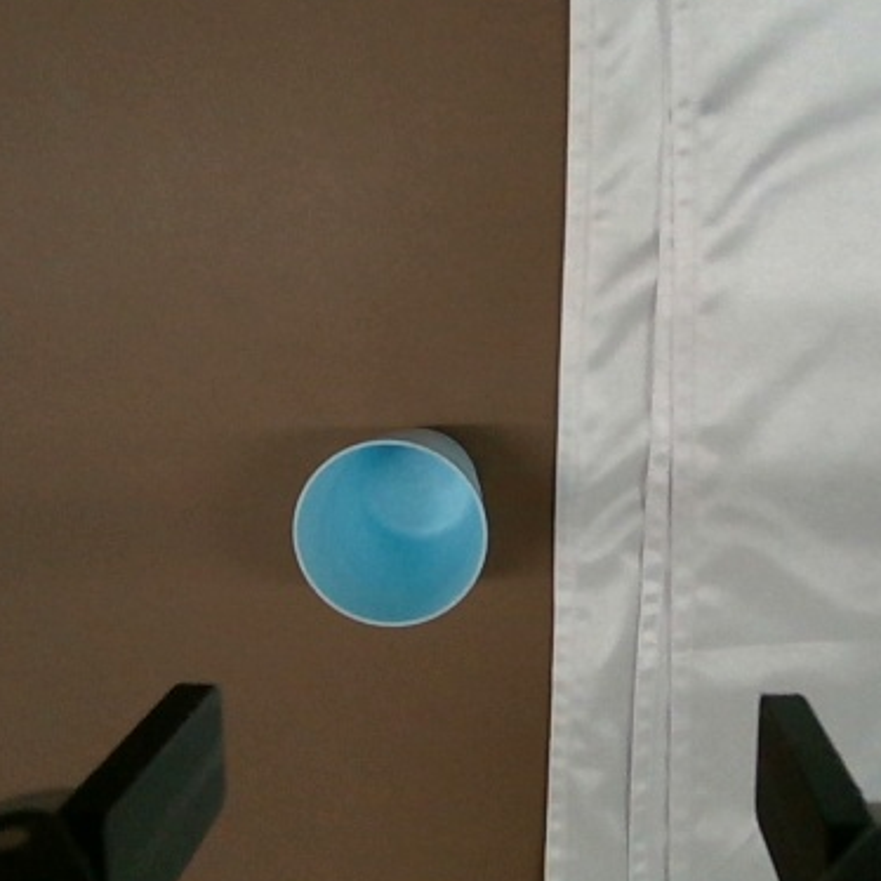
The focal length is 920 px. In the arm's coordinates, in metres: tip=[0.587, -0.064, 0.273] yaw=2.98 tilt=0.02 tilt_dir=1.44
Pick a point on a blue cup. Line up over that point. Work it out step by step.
Blue cup: at (392, 531)
Spot straight below the gripper: (528, 457)
Offset right in the picture ≈ -0.066 m
Offset up in the picture ≈ -0.034 m
Picture right, in the arm's axes = (cos(yaw), sin(yaw)) = (cos(2.98), sin(2.98)) = (-0.987, 0.161)
Picture up, in the arm's axes = (-sin(yaw), cos(yaw)) = (-0.161, -0.987)
Move = offset right × picture right + offset up × picture up = -0.066 × (-0.987, 0.161) + (-0.034) × (-0.161, -0.987) = (0.071, 0.023) m
New position = tip + move = (0.587, -0.064) + (0.071, 0.023) = (0.658, -0.041) m
Length of the move = √(0.071² + 0.023²) = 0.075 m
Lined up already (within 0.02 m)? 0.075 ≥ 0.02, so no
